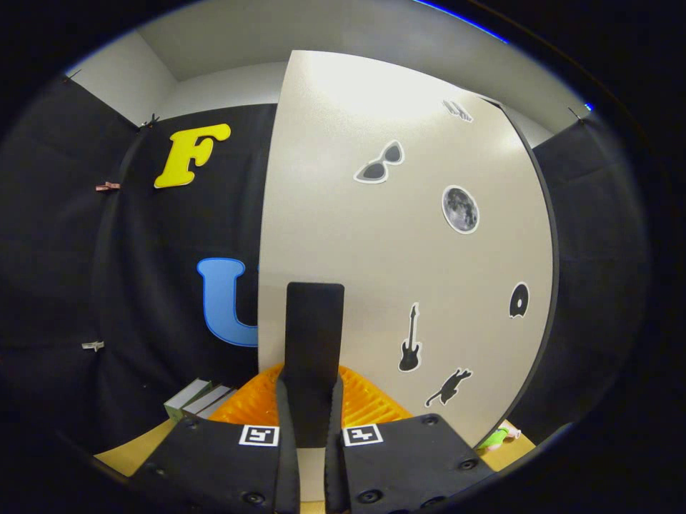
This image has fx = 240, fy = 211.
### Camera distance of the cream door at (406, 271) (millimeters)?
191mm.

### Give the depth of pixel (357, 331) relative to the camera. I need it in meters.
0.175m.

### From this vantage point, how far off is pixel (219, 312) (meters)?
0.620m.

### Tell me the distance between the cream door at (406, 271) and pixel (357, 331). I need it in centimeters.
7.0cm.

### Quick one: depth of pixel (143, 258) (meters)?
0.592m.

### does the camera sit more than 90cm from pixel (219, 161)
No.

